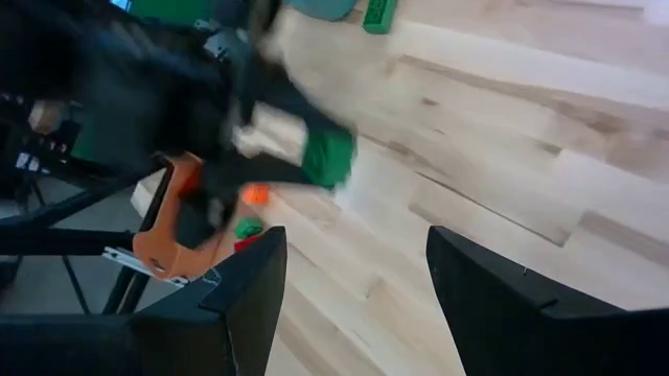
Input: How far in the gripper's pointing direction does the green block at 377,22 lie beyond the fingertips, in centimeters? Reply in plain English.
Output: Along the gripper's pointing direction, the green block at 377,22 lies ahead of the fingertips by 41.1 cm.
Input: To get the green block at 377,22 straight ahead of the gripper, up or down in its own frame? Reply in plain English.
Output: To aim directly at the green block at 377,22, the end effector must shift, in its own frame, up.
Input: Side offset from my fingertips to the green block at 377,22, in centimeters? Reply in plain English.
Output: The horizontal offset in the image from the tool tip to the green block at 377,22 is 5.0 cm to the right.
